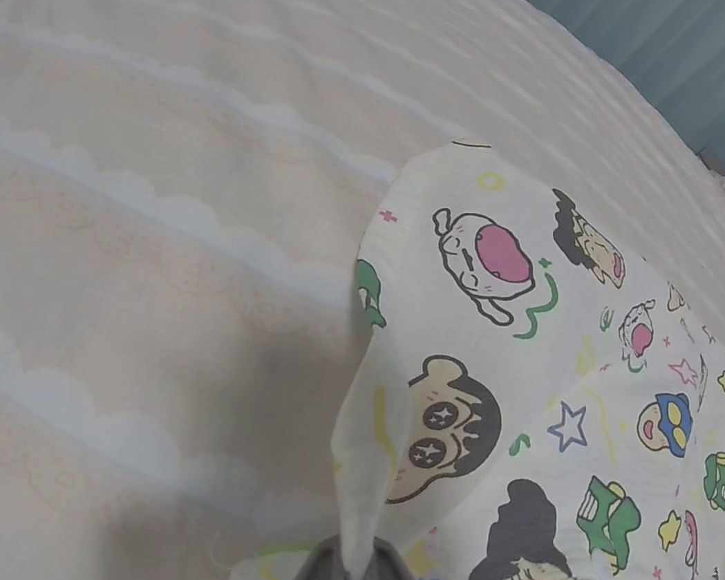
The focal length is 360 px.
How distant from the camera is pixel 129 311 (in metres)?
0.103

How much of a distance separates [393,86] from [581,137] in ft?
0.787

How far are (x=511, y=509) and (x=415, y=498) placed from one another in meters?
0.040

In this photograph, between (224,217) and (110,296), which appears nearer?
(110,296)

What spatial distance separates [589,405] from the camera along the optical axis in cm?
14.2

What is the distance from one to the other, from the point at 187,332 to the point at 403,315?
0.236 feet

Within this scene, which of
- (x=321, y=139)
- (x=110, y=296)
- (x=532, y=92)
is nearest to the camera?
(x=110, y=296)

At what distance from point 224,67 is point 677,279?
417mm

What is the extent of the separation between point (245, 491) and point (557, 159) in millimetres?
320

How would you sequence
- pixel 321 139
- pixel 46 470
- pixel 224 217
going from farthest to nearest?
pixel 321 139 → pixel 224 217 → pixel 46 470

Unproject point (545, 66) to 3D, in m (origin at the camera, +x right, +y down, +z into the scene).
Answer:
(0.248, -0.315, 0.435)

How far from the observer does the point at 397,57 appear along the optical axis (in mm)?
256

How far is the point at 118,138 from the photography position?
0.441ft

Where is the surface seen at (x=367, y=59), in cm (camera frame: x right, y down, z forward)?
(0.4, -16.2, 23.7)

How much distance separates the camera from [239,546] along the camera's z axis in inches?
3.15

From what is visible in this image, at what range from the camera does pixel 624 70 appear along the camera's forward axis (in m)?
1.053

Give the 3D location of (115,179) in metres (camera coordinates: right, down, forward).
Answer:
(-0.096, -0.047, 0.124)

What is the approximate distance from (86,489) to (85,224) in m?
0.091

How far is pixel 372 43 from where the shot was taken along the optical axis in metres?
0.255

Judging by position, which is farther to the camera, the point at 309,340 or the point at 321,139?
the point at 321,139

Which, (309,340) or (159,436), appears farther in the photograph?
(309,340)

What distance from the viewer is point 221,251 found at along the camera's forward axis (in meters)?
0.125

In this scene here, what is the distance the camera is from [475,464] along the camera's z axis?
0.103 m
